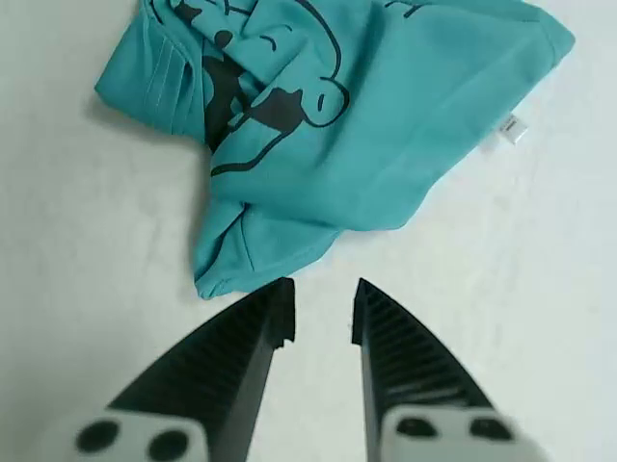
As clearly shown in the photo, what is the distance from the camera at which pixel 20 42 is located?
0.246 meters

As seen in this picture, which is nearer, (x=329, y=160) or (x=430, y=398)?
(x=430, y=398)

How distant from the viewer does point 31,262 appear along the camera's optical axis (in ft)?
0.815

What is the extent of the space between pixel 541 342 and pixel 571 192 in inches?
3.49

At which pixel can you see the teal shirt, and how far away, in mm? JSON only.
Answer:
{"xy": [329, 125], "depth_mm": 222}

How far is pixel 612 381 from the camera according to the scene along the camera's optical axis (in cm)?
25.9

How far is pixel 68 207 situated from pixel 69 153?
0.030 m

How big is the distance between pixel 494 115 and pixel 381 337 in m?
0.179

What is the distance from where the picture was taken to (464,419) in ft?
0.255

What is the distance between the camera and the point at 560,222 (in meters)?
0.254

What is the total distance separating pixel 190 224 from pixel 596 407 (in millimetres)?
263

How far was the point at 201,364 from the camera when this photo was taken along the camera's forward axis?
0.096 meters

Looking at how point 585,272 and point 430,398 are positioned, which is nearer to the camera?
point 430,398

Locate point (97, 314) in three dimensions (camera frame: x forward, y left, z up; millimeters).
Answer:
(251, 117, -51)

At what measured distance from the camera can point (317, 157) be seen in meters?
0.216

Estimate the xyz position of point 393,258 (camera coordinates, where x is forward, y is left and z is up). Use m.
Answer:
(0.252, -0.052, -0.020)

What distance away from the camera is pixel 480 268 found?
0.254 meters
